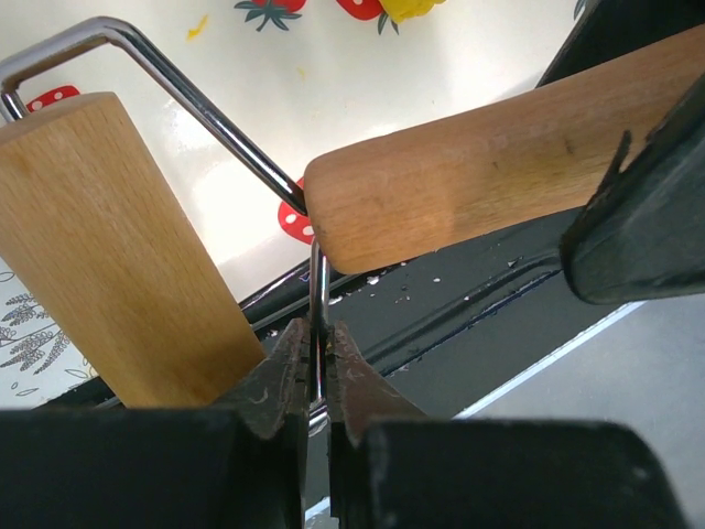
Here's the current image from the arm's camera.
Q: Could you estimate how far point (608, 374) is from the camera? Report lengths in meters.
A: 0.383 m
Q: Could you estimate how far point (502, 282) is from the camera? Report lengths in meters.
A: 0.316 m
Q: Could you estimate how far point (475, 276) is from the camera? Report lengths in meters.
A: 0.305 m
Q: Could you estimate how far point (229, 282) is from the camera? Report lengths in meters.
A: 0.240 m
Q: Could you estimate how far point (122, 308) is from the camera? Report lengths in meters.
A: 0.100 m
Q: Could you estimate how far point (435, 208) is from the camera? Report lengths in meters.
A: 0.097 m
